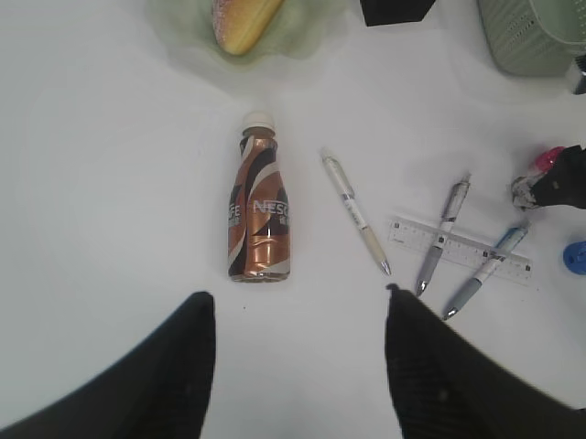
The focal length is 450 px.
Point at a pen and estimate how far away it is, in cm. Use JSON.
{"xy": [332, 166], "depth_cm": 47.3}
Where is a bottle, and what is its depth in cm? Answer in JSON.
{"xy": [259, 244], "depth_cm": 39.4}
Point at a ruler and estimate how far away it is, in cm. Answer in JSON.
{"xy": [412, 235], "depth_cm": 47.9}
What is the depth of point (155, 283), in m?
0.43
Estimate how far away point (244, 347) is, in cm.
43.0
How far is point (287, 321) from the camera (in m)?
0.44
